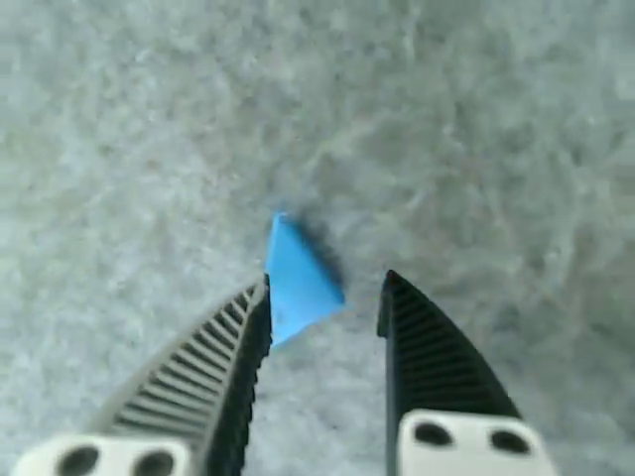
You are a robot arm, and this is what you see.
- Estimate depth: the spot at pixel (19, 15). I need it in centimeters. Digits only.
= 12.8
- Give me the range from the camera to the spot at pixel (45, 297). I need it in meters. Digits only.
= 0.145
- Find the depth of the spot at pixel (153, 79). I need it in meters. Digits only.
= 0.128
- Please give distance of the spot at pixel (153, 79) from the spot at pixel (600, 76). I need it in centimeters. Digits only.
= 11.8
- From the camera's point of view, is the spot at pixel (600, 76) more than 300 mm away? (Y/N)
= N.
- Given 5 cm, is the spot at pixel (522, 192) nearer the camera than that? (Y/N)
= N.
